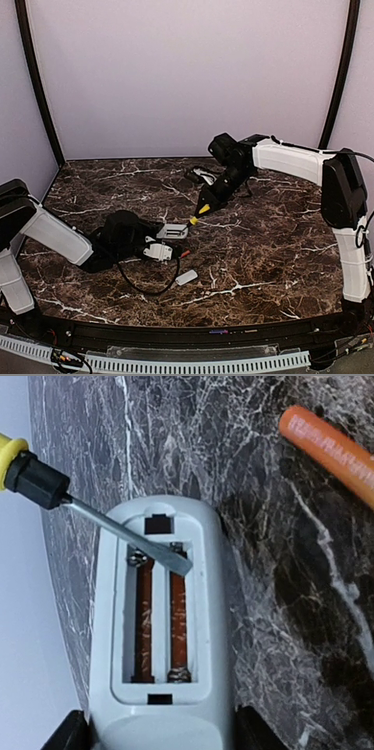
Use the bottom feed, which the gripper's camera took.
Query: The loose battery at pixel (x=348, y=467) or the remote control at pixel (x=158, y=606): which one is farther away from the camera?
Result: the remote control
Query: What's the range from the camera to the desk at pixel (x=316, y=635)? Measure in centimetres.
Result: 9.6 centimetres
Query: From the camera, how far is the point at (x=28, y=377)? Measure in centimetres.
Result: 49.4 centimetres
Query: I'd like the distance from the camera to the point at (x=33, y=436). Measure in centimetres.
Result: 48.7 centimetres
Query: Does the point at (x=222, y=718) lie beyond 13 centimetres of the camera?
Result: no
